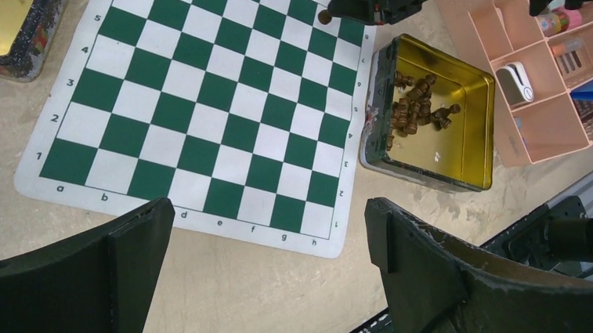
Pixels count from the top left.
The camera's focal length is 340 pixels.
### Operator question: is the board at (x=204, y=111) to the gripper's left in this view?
yes

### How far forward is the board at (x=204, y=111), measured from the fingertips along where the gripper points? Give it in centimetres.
around 19.3 centimetres

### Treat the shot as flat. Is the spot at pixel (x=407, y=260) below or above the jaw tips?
below

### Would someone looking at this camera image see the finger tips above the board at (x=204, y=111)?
no

